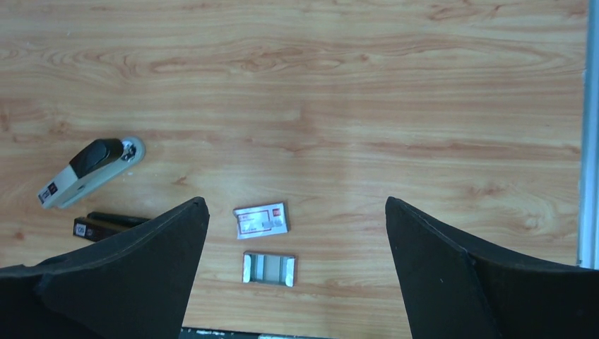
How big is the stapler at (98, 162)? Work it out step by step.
Real span: about 15.0 cm
Endpoints: (39, 200), (137, 138)
Span in pixels = sqrt((137 - 39)^2 + (200 - 138)^2) = 116 px
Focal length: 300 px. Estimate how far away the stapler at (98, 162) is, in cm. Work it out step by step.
Depth = focal length * real span / span in pixels = 300 * 15.0 / 116 = 38.8 cm
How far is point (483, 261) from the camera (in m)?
0.069
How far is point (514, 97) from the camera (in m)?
0.371
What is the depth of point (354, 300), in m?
0.395
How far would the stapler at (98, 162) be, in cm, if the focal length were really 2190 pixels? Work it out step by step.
Depth = focal length * real span / span in pixels = 2190 * 15.0 / 116 = 283.2 cm
